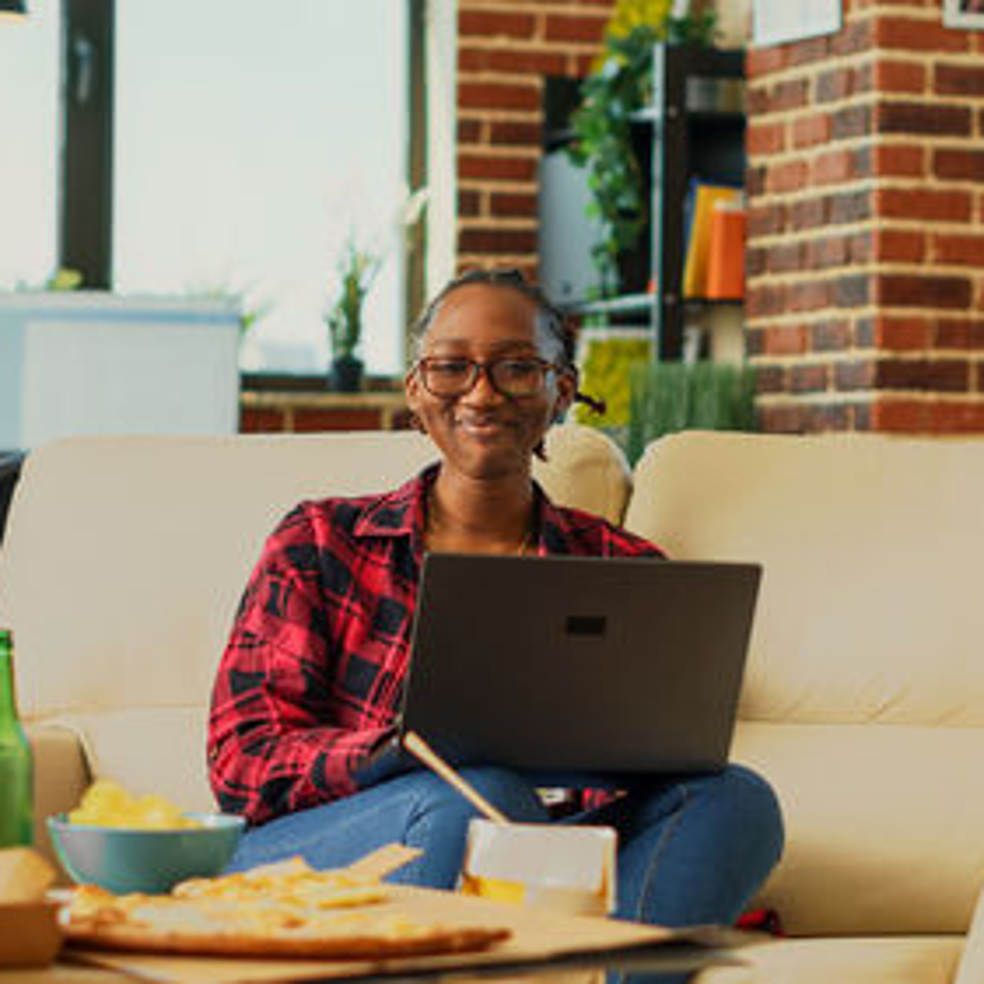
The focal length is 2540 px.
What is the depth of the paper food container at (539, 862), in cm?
165.4
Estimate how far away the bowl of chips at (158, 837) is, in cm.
169.5
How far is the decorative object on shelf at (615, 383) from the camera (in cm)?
512.5
